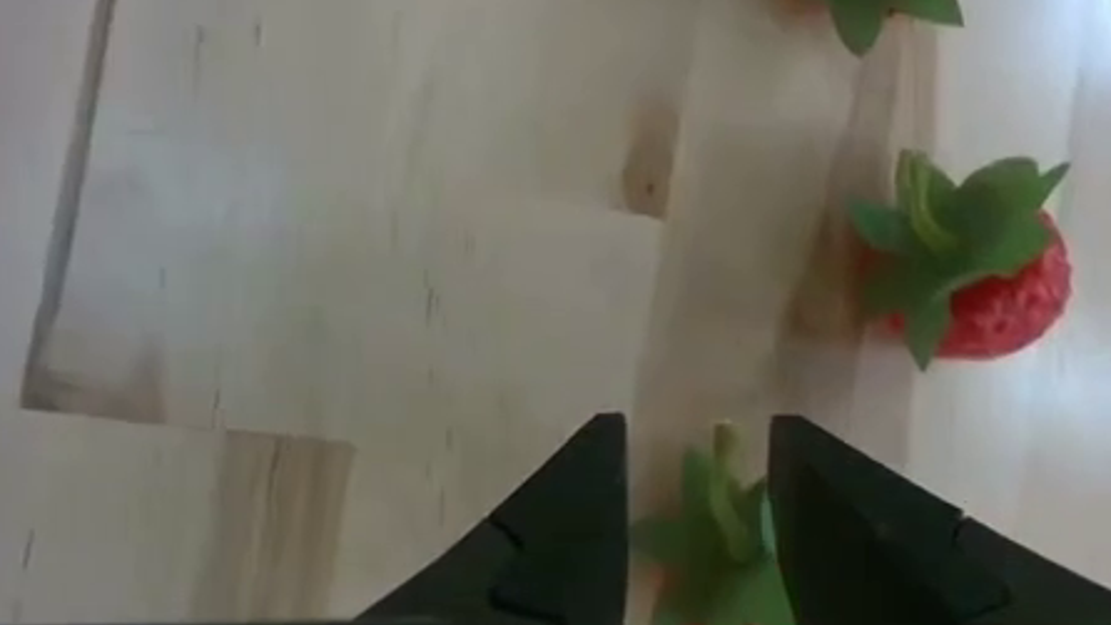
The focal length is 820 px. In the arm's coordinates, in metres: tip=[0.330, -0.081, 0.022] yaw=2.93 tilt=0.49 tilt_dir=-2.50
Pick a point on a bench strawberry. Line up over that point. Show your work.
Bench strawberry: pixel (726, 598)
Going straight down, the gripper lands at: (639, 420)
Gap right in the image ≈ 0.006 m
Gap up in the image ≈ -0.023 m
Image right, in the arm's axes = (cos(yaw), sin(yaw)) = (cos(2.93), sin(2.93)) = (-0.978, 0.210)
Image up, in the arm's axes = (-sin(yaw), cos(yaw)) = (-0.210, -0.978)
Move = gap right · image right + gap up · image up = 0.006 · (-0.978, 0.210) + (-0.023) · (-0.210, -0.978) = (-0.001, 0.024) m
New position = tip + move = (0.330, -0.081) + (-0.001, 0.024) = (0.329, -0.057) m
Length of the move = √((-0.001)² + 0.024²) = 0.024 m
Already lined up (within 0.02 m)? 0.024 ≥ 0.02, so no
